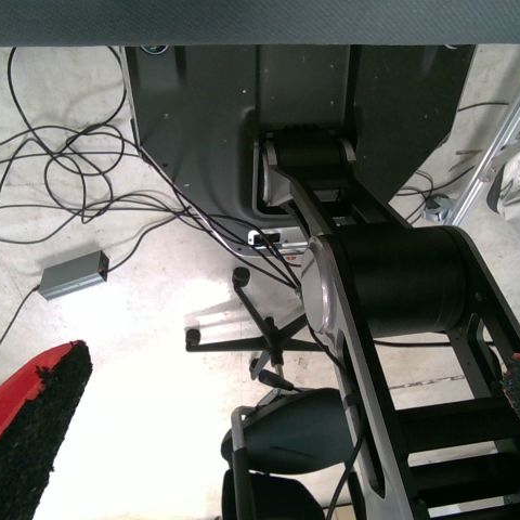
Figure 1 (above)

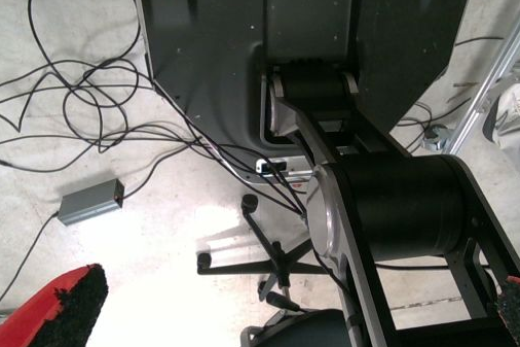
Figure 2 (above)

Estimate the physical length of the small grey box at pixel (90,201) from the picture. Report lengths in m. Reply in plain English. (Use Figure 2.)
Measured end to end, the small grey box at pixel (90,201) is approximately 0.22 m.

